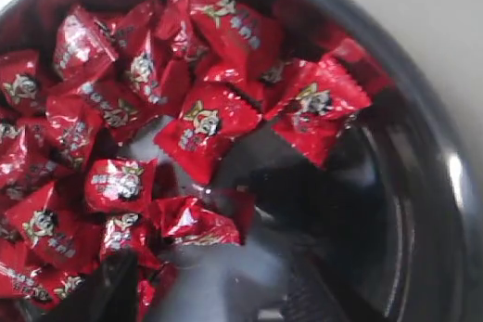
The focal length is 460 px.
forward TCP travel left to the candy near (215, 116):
8.3cm
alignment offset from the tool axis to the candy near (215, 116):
right 0.1cm; up 2.3cm
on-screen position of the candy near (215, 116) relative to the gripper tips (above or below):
above
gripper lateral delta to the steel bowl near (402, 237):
right 7.4cm
